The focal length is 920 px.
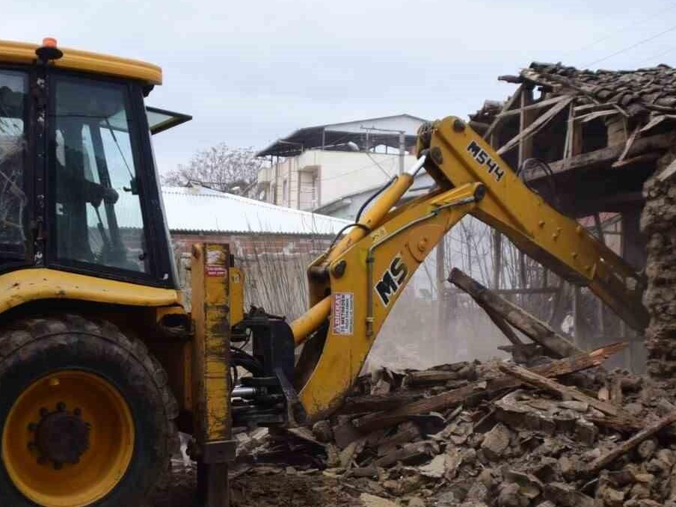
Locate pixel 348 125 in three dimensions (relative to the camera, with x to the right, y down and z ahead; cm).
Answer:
(41, -512, 3653)

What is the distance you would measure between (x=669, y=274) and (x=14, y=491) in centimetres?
539

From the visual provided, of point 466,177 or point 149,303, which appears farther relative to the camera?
point 466,177

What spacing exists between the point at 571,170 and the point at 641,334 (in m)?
1.85

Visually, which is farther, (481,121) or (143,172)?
(481,121)

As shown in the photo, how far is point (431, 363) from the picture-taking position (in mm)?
14752

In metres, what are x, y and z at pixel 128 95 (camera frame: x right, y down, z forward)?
(-1.24, -0.94, 5.49)

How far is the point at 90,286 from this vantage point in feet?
16.7

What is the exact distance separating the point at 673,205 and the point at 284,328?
11.4ft

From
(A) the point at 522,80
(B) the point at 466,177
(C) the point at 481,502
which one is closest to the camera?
(C) the point at 481,502

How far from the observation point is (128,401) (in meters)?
5.02

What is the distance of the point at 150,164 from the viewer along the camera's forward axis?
5.56 metres

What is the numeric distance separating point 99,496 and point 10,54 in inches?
96.7

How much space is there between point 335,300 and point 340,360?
0.44 meters

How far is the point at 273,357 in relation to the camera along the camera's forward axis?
247 inches

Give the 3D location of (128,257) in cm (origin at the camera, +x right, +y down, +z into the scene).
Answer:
(-121, 2, 538)

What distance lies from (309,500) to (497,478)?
4.16 feet

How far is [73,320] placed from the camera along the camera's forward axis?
197 inches

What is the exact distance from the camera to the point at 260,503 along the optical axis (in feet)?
19.4

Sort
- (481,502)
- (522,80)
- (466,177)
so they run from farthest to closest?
(522,80) > (466,177) > (481,502)

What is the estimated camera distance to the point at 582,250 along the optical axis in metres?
8.55

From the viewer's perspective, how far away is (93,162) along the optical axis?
5364mm
